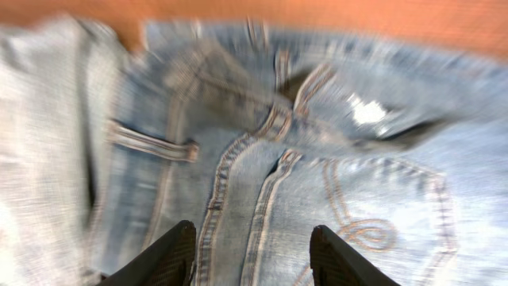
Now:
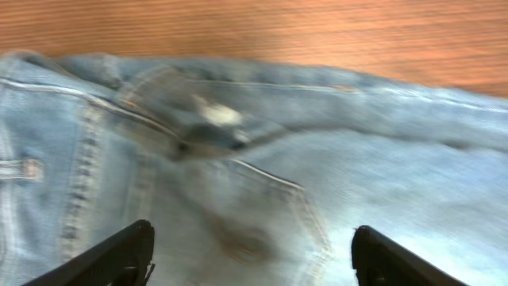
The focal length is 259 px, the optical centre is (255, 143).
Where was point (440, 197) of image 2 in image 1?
out of view
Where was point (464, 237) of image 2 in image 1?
out of view
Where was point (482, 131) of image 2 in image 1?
out of view
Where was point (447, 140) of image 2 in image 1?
out of view
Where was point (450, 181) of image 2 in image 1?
out of view
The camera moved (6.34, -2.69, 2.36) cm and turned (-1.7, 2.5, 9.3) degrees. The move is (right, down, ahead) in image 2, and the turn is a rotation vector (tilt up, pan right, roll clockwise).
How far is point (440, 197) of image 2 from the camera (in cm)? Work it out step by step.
Match in image 1: out of view, so can't triangulate
Estimated depth ≈ 19.4 cm
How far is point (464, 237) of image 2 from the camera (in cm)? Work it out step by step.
Match in image 1: out of view, so can't triangulate
Estimated depth ≈ 19.7 cm
